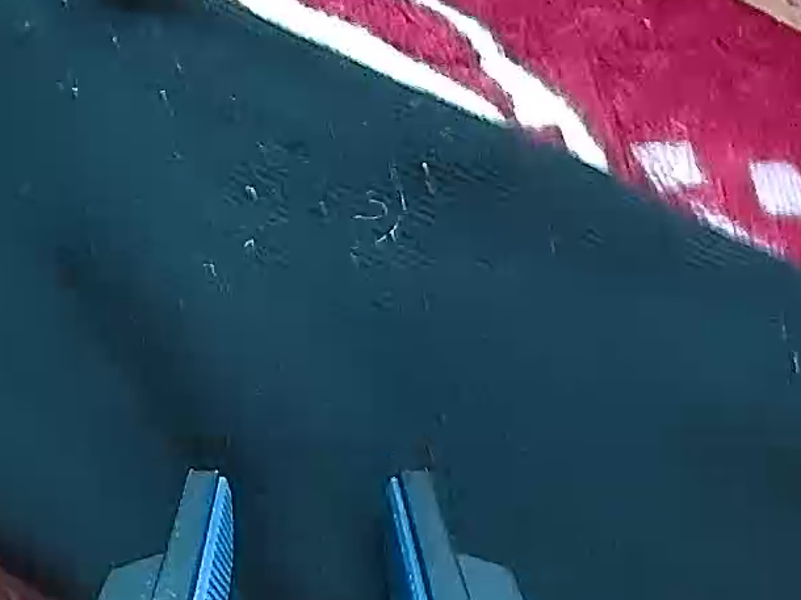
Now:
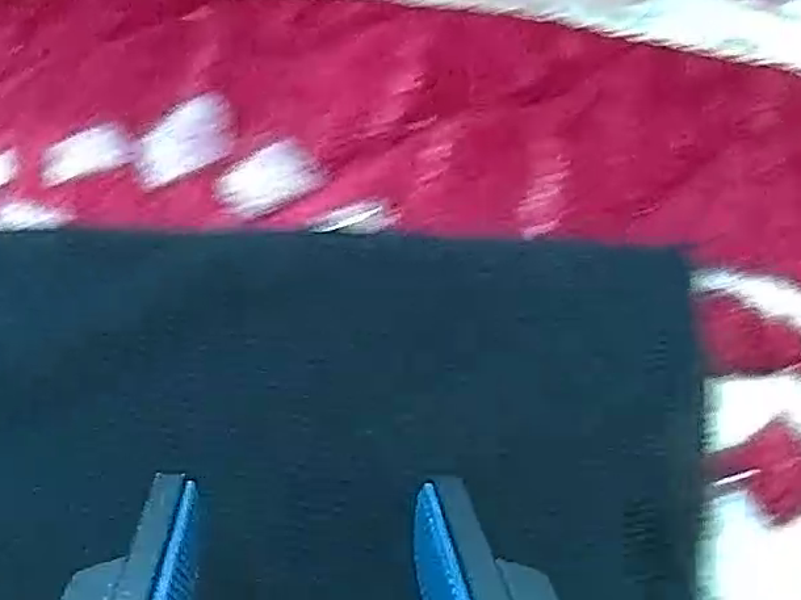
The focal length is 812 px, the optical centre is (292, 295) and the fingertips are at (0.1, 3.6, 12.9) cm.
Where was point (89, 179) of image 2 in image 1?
[792, 223]
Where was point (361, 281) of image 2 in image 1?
out of view
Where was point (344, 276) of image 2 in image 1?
out of view
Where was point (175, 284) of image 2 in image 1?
out of view
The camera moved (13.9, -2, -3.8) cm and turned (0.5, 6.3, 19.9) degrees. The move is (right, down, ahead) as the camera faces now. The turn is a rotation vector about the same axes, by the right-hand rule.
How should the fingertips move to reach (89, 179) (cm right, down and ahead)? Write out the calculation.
In image 1: (792, 223)
Lens distortion: too large to triangulate
Depth: about 21.1 cm
Right of the camera: about -5.4 cm
Down from the camera: about -3.1 cm
Offset = (right, down, depth) - fingertips = (-5.4, -3.1, 21.1) - (0.1, 3.6, 12.9) = (-5.5, -6.7, 8.2) cm
If I closed now, would that point be between the fingertips? no
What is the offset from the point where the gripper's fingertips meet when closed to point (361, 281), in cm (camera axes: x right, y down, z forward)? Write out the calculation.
In image 1: out of view, so can't triangulate
Depth: about 15.7 cm
Right of the camera = (x - centre x) * depth / focal length = (361 - 292) * 15.7 / 812 = 1.3 cm
Down from the camera = (y - centre y) * depth / focal length = (281 - 295) * 15.7 / 812 = -0.3 cm
Offset = (right, down, depth) - fingertips = (1.3, -0.3, 15.7) - (0.1, 3.6, 12.9) = (1.2, -3.9, 2.8) cm
If I closed now, would that point be between the fingertips? no
